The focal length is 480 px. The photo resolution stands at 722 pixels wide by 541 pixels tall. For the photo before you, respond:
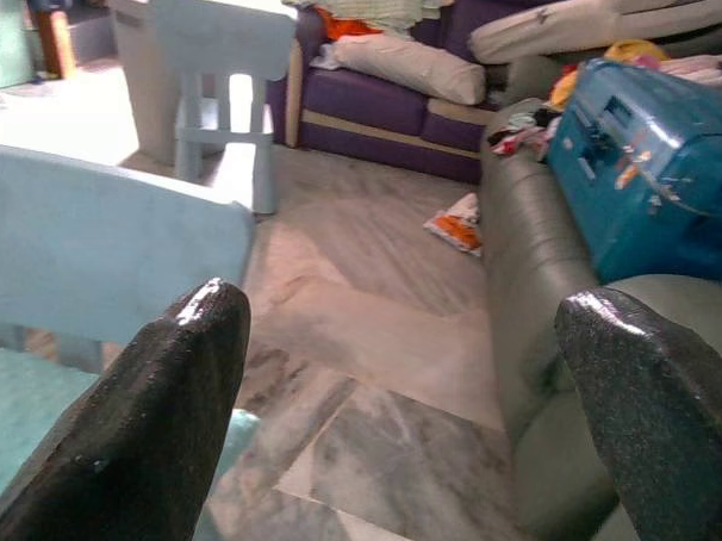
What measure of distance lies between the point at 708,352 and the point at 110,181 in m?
0.515

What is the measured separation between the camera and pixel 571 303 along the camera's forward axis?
3.86 inches

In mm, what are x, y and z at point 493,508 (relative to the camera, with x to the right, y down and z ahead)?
(271, 486, 997)

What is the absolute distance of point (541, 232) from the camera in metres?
1.043

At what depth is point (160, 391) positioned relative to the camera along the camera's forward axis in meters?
0.065

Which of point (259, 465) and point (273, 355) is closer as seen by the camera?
point (259, 465)

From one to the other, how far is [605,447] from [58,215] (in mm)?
544

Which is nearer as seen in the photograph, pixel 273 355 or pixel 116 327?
pixel 116 327

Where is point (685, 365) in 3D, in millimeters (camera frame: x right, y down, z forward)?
(46, 13, 68)

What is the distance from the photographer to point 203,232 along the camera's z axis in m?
0.491

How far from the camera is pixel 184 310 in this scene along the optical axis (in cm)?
8.3

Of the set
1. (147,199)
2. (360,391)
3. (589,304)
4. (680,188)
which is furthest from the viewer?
(360,391)

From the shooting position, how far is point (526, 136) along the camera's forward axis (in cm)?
141.2

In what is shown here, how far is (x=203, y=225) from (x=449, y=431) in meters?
0.851

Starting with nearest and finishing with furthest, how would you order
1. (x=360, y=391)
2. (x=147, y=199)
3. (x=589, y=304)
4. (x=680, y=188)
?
(x=589, y=304), (x=147, y=199), (x=680, y=188), (x=360, y=391)

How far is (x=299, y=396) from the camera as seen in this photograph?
3.763 ft

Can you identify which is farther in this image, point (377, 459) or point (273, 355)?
point (273, 355)

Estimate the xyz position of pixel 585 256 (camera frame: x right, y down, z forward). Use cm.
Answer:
(42.1, -2.6, 91.1)

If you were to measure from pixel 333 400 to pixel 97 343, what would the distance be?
26.50 inches

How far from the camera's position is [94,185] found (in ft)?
1.580

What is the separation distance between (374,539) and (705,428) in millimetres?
981

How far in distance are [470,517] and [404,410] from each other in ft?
0.899

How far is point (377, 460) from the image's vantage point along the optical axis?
1.045m
